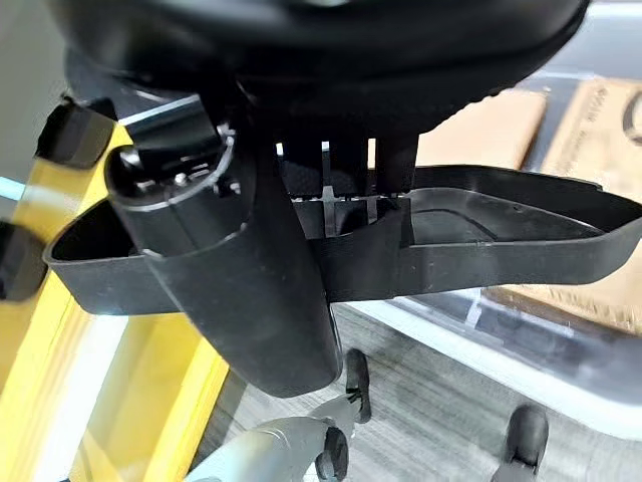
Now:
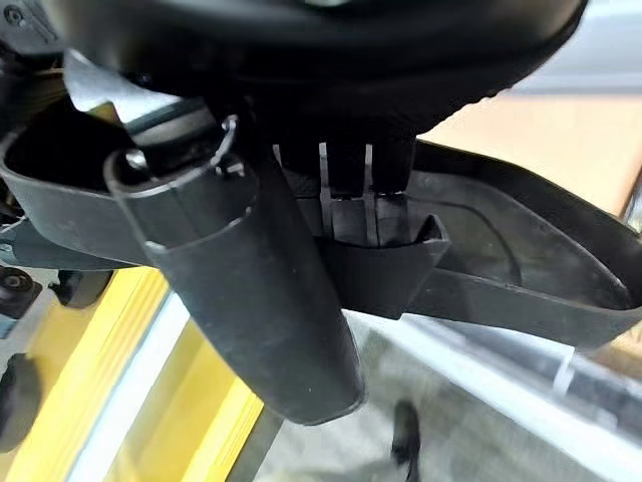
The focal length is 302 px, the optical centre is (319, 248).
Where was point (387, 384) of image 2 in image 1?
[340, 335]
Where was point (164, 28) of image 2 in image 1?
on the gripper
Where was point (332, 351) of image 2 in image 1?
on the gripper
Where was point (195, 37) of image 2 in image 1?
on the gripper
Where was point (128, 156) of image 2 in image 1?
on the gripper
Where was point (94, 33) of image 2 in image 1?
on the gripper
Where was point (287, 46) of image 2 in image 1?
on the gripper
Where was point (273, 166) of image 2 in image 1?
on the gripper
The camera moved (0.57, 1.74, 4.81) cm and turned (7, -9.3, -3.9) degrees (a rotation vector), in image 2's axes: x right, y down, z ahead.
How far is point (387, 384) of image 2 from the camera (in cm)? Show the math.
Same point in image 1: (340, 335)
Lens distortion: small
Without the rotation = (340, 335) rotated by (-7, 9.3, 3.9) degrees = (385, 382)
Parallax in x = 385 - 387 = -2 px, too small to triangulate
Depth ≈ 80.8 cm
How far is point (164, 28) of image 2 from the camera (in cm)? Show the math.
Same point in image 1: it moves with the camera, so can't triangulate
Depth ≈ 4.3 cm
